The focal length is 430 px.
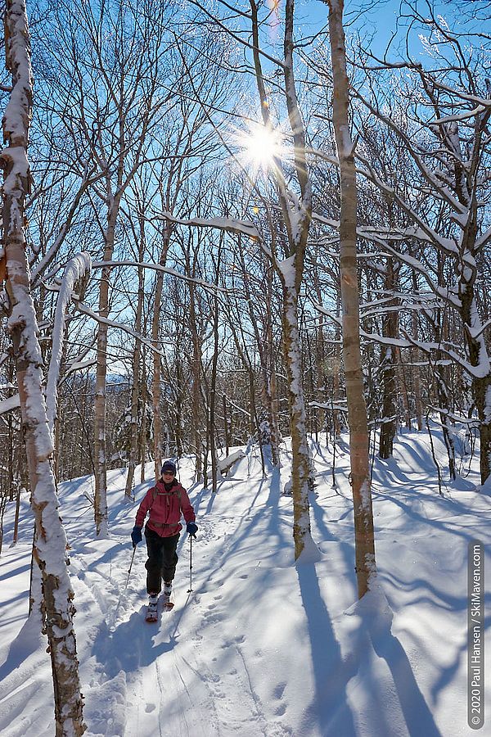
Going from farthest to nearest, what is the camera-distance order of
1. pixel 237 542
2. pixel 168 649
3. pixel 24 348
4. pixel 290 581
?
pixel 237 542
pixel 290 581
pixel 168 649
pixel 24 348

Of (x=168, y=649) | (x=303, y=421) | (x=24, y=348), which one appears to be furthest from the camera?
(x=303, y=421)

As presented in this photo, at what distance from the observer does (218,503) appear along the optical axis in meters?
11.8

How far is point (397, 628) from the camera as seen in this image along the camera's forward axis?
339 cm

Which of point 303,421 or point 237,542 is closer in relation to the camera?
point 303,421

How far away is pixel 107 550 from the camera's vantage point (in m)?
7.84

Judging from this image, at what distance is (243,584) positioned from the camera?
5.21 m

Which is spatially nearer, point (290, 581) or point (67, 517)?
point (290, 581)

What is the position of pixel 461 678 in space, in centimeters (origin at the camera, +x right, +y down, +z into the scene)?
(135, 193, 271)

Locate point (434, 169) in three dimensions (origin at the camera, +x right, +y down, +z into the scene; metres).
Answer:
(3.92, -4.13, 9.00)

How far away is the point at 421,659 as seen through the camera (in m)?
2.98

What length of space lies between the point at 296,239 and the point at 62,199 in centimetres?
440

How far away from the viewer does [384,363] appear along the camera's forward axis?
11.8 m

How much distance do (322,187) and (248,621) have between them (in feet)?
35.0

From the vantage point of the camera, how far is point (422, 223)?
22.1 feet

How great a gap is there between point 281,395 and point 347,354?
2143 cm

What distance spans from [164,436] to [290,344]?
28388mm

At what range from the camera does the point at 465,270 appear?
7492 mm

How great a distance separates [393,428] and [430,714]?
10.9 meters

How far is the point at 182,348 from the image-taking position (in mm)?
15305

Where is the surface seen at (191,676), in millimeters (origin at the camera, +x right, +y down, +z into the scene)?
(-446, 2526, 3562)

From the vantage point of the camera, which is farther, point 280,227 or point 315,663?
point 280,227

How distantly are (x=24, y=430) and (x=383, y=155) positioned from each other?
8980mm
